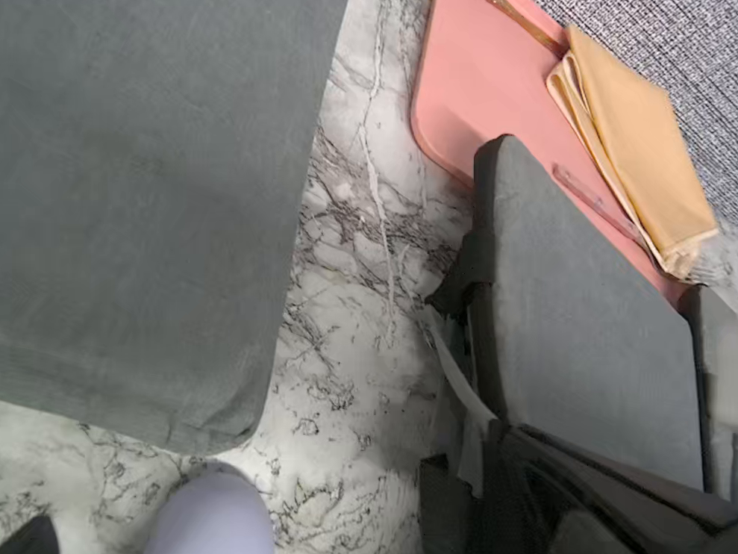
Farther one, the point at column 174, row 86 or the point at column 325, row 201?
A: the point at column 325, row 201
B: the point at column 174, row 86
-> A
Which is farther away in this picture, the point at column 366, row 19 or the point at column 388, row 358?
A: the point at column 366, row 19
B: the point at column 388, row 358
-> A
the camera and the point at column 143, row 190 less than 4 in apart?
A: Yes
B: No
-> B
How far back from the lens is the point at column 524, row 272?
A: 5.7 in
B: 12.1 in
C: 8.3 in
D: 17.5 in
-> B
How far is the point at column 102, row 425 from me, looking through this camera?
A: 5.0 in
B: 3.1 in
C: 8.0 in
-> C
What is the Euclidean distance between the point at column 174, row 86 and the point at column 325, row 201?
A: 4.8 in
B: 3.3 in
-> A
